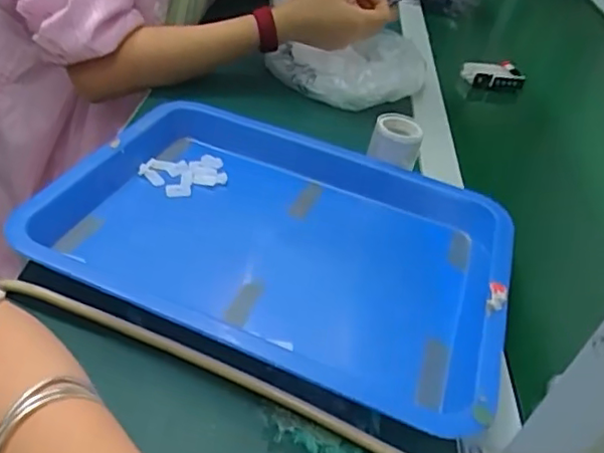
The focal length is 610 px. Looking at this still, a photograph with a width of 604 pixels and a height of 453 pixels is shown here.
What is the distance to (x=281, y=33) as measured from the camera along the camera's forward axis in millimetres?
729

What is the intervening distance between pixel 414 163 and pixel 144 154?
0.802 feet

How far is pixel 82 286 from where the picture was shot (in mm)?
397

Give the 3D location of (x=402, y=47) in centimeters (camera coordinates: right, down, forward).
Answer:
(13.2, -23.8, 81.6)

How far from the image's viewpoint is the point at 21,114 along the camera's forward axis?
0.744 meters

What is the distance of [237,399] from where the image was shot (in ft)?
1.184

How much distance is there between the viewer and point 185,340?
1.233 feet

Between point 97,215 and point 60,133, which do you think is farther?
point 60,133

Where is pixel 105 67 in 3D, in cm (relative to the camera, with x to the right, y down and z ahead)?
(-20.5, -16.5, 61.1)

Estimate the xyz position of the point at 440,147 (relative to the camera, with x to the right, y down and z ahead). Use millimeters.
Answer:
(176, -102, 795)

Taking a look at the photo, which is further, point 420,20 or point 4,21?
point 420,20

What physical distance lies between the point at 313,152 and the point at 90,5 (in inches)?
10.29

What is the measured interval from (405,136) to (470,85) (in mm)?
363

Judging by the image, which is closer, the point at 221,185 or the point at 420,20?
the point at 221,185

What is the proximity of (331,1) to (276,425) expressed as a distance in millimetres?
477

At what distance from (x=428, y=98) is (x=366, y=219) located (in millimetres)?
281

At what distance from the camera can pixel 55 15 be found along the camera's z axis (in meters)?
0.577

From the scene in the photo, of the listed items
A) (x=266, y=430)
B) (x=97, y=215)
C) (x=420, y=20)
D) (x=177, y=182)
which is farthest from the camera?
(x=420, y=20)

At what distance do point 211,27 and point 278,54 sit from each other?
0.103 m

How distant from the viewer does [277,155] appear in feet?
1.849

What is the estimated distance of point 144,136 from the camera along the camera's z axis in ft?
1.724

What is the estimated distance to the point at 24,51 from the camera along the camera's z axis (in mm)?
717

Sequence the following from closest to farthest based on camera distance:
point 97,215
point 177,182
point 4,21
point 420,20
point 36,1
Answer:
point 97,215 < point 177,182 < point 36,1 < point 4,21 < point 420,20
